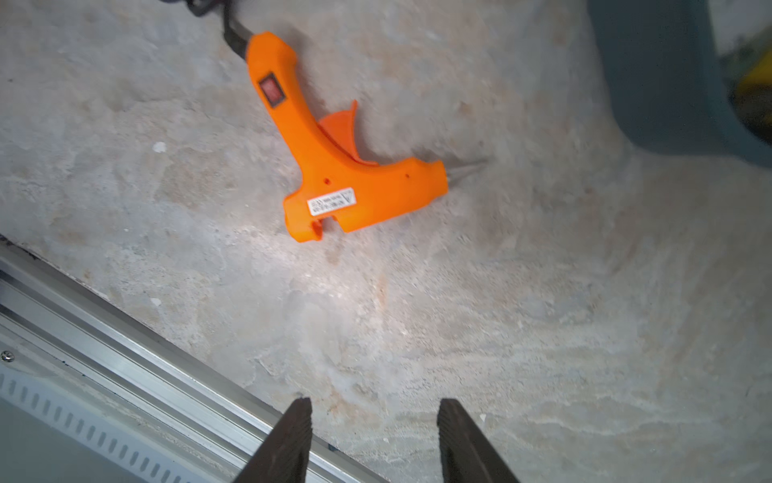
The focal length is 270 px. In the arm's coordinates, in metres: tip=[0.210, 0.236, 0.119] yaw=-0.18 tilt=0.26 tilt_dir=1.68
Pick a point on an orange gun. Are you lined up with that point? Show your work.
Orange gun: pixel (334, 158)
Spot straight below the gripper: (387, 295)
Offset right in the picture ≈ -0.031 m
Offset up in the picture ≈ 0.088 m
Picture right, in the arm's axes = (cos(yaw), sin(yaw)) = (cos(-0.18), sin(-0.18)) = (0.984, -0.179)
Picture up, in the arm's axes = (-sin(yaw), cos(yaw)) = (0.179, 0.984)
Move = offset right * picture right + offset up * picture up = -0.031 * (0.984, -0.179) + 0.088 * (0.179, 0.984) = (-0.015, 0.092) m
Goal = tip + move = (0.210, 0.236) + (-0.015, 0.092) = (0.195, 0.328) m
Distance to move = sqrt((-0.015)^2 + 0.092^2) = 0.093 m
Lined up (within 0.02 m)? 0.093 >= 0.02, so no
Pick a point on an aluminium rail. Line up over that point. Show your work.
Aluminium rail: pixel (125, 356)
Spot straight below the gripper: (387, 295)
Offset right in the picture ≈ -0.223 m
Offset up in the picture ≈ -0.057 m
Picture right, in the arm's axes = (cos(yaw), sin(yaw)) = (cos(-0.18), sin(-0.18)) = (0.984, -0.179)
Picture up, in the arm's axes = (-sin(yaw), cos(yaw)) = (0.179, 0.984)
Move = offset right * picture right + offset up * picture up = -0.223 * (0.984, -0.179) + (-0.057) * (0.179, 0.984) = (-0.230, -0.016) m
Goal = tip + move = (0.210, 0.236) + (-0.230, -0.016) = (-0.020, 0.220) m
Distance to move = sqrt((-0.230)^2 + (-0.016)^2) = 0.231 m
Lined up before moving (within 0.02 m)? 0.231 >= 0.02, so no
